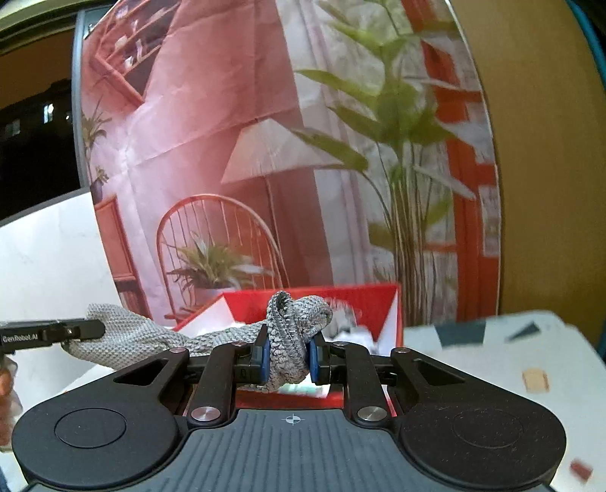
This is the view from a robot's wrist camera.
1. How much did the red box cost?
I can't tell the price of the red box from a photo.
2. How far is the worktop at (x=492, y=352) from me, looking through this camera?
roughly 34.9cm
3. How far is the box at (x=379, y=299) from me, looking through this camera?
roughly 40.3cm
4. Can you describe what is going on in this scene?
A black gripper in the foreground is holding a piece of grey textured fabric, and another black tool at the left holds the fabric's other end. Behind it, a red box with white inner sides sits on a white table. A large printed backdrop showing a pink room with a chair, a lamp and plants stands at the back, next to a plain brown panel.
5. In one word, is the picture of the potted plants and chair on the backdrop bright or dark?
Bright
